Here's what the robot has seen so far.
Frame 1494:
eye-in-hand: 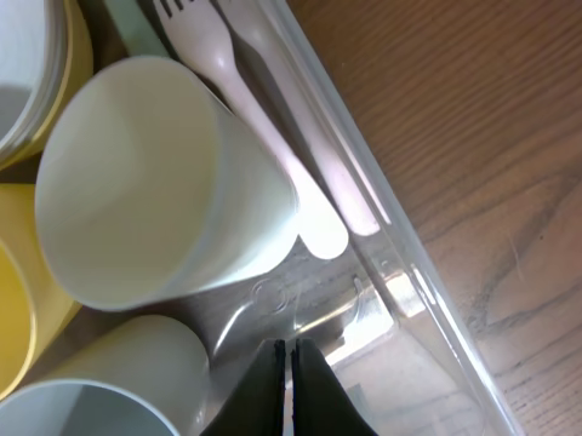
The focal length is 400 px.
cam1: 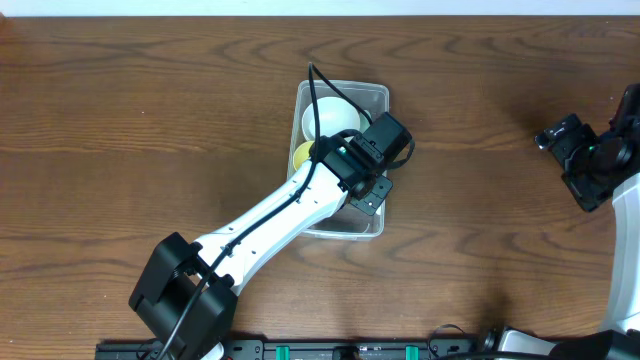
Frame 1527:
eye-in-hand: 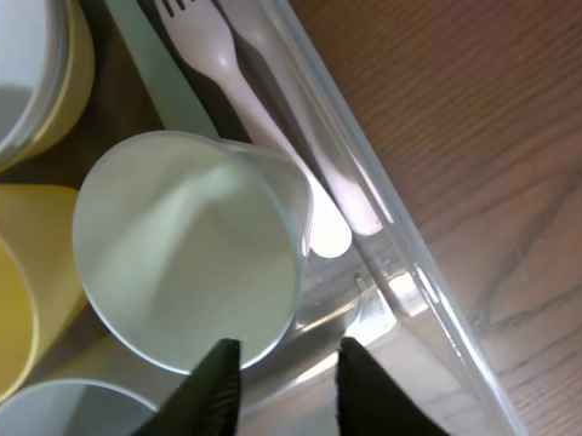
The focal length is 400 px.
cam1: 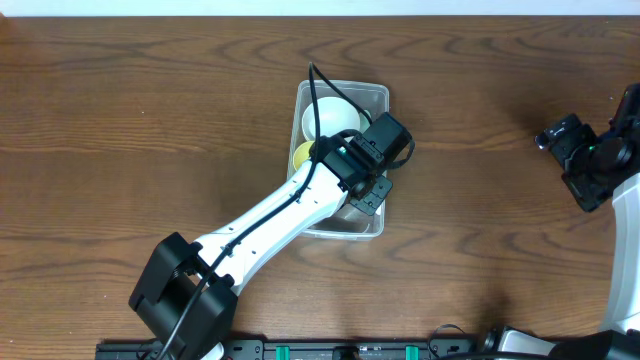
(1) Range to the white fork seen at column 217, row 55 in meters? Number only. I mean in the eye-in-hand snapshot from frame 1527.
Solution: 0.191
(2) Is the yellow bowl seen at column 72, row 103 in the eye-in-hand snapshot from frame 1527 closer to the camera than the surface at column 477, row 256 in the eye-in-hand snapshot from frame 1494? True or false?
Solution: True
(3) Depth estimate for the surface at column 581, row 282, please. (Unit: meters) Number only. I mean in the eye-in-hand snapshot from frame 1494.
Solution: 0.216
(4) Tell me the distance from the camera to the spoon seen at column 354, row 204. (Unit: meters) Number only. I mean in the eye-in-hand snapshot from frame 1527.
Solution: 0.206
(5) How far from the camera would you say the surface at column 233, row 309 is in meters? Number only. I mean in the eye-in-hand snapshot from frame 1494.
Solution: 0.214
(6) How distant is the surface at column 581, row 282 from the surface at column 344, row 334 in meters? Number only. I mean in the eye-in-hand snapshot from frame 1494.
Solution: 0.131
